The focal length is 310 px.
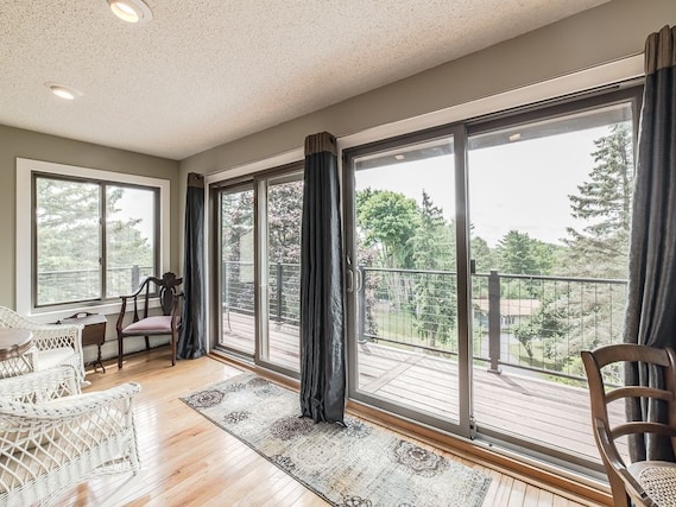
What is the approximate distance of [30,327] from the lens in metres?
2.69

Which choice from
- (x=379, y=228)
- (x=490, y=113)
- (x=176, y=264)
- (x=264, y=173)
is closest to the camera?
(x=490, y=113)

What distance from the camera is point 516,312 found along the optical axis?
2.11 metres

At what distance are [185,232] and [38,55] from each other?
2.12 m

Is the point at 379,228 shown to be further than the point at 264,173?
No

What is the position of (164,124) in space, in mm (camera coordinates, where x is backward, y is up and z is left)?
(-3006, 1232, 1640)

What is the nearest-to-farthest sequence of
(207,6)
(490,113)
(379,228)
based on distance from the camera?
1. (207,6)
2. (490,113)
3. (379,228)

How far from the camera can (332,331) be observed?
235cm

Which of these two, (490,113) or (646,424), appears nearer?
(646,424)

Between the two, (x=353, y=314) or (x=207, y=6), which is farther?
(x=353, y=314)

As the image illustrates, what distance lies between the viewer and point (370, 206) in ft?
8.27

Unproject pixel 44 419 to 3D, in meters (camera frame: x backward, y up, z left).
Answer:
(-1.26, -0.65, 1.15)

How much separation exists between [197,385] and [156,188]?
2.61m

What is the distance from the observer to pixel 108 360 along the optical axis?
369 centimetres

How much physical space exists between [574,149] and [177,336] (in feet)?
14.0

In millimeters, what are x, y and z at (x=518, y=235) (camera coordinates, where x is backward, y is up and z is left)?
(-1974, 117, -1185)

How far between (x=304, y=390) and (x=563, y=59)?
2674mm

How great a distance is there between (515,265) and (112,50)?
2.83 m

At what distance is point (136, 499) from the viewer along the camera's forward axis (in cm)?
165

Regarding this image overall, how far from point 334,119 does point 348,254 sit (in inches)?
43.9

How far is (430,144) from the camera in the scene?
2.18m

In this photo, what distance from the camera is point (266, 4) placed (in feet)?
4.96

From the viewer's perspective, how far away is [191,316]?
12.4 feet
